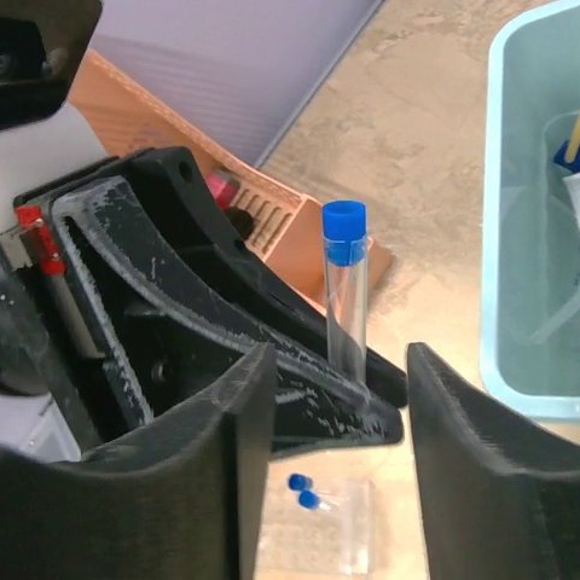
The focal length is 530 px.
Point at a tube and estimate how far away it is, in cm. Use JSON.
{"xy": [346, 271], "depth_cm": 15.3}
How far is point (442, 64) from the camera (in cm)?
59.8
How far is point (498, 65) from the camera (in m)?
0.37
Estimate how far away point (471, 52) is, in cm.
58.3
